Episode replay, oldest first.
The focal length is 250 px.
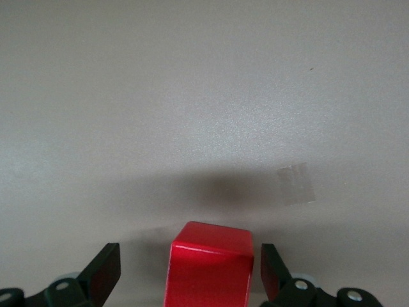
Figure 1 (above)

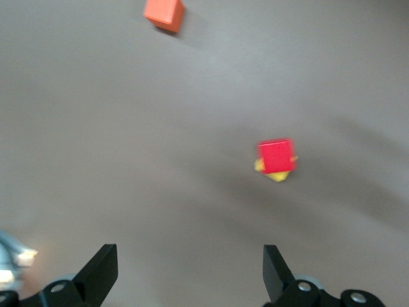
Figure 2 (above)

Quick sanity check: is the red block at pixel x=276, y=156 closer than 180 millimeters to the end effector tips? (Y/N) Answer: N
